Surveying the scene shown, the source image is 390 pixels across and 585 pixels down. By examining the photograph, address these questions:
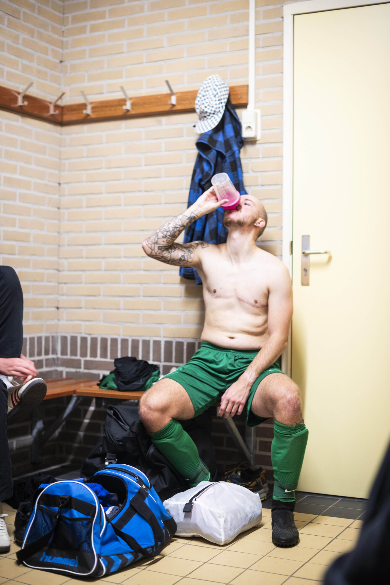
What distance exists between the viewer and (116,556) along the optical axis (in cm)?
175

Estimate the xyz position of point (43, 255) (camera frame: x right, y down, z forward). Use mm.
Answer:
(-955, -232, 3176)

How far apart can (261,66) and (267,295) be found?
1289 millimetres

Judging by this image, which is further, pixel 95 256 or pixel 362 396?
pixel 95 256

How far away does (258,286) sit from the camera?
246 centimetres

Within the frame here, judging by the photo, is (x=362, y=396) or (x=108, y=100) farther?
(x=108, y=100)

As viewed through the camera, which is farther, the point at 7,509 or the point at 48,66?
the point at 48,66

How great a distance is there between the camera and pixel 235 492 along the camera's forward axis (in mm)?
2074

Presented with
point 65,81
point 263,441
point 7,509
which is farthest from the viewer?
point 65,81

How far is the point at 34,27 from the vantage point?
3.08 m

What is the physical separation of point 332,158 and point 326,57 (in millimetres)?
537

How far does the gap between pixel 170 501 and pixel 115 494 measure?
0.75 ft

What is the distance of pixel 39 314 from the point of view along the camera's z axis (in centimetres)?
314

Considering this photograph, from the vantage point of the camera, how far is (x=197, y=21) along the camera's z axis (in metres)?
2.94

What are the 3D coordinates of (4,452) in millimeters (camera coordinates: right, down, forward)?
(-759, 639, 2006)

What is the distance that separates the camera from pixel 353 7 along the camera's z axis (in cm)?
260

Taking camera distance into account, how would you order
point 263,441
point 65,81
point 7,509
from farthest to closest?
1. point 65,81
2. point 263,441
3. point 7,509

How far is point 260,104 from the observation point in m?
2.76

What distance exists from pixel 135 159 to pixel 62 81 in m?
0.77

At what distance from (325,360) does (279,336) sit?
0.41 metres

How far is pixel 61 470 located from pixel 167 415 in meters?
1.16

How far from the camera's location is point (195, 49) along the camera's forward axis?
9.64 feet

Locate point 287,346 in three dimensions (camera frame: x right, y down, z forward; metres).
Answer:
(0.49, 0.29, 2.69)
